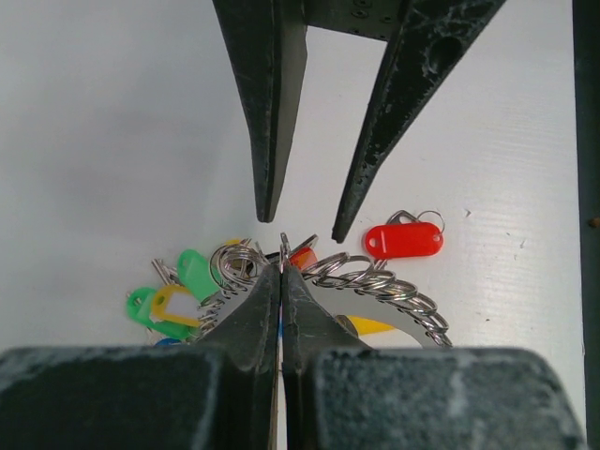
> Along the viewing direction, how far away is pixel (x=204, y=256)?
~26.4 cm
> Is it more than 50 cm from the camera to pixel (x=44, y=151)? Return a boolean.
false
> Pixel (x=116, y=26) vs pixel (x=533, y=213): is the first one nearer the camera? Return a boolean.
false
